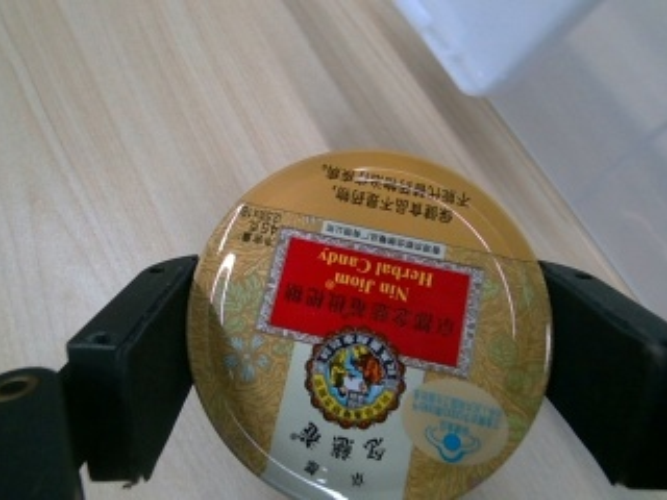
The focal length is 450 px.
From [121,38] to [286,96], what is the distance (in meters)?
0.074

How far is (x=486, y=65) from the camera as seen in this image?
109 millimetres

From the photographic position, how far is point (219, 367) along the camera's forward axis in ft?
0.257

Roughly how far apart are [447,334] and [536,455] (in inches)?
3.44

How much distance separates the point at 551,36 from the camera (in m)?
0.101

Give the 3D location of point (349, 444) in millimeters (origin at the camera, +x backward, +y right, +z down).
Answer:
(-76, 3, 33)

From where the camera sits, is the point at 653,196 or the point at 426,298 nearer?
the point at 426,298

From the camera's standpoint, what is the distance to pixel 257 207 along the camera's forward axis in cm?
8.4

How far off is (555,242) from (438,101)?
0.219 feet

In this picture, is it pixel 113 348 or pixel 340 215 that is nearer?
pixel 113 348

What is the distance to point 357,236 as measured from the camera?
8.3 cm

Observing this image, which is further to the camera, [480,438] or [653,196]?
[653,196]

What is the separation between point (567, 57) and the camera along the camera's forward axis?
7.07 inches

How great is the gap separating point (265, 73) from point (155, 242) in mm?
78

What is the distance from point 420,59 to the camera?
17.8cm

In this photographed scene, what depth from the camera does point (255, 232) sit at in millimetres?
83

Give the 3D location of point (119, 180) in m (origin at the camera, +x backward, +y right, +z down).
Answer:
(-0.163, -0.078, -0.026)

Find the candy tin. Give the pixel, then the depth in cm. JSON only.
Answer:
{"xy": [372, 330], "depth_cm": 7.9}
